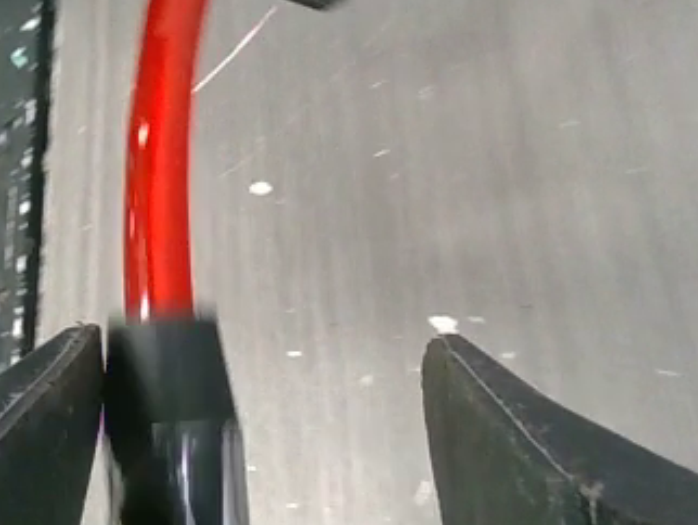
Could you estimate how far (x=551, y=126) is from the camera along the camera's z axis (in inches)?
14.08

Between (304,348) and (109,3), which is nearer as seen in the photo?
(304,348)

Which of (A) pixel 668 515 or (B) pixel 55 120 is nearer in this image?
(A) pixel 668 515

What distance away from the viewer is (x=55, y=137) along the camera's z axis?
0.431 metres

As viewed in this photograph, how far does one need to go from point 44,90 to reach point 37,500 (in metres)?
0.384

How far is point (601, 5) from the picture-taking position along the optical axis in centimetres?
36.9

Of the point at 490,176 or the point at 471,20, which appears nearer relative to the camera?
the point at 490,176

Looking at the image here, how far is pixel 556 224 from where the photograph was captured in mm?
344

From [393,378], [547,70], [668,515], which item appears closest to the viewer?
[668,515]

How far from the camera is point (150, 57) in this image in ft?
0.532

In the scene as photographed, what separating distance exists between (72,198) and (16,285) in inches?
2.01

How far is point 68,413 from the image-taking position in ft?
0.405

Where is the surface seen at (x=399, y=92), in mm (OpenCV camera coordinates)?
(22, -76, 383)

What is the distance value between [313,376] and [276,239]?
6.5 cm

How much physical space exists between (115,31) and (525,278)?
0.253m

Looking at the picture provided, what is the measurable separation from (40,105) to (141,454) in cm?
35.4

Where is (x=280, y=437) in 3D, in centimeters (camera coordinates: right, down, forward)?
(-2.8, 7.1, 34.7)

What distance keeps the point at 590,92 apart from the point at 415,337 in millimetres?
124

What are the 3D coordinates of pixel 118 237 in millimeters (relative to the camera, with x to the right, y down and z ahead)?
(-111, -12, 400)

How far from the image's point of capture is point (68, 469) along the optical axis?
0.124 m

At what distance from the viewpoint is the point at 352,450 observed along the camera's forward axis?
0.337 m

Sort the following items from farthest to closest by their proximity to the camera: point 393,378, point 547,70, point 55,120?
point 55,120
point 547,70
point 393,378

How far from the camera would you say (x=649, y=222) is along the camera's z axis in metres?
0.335
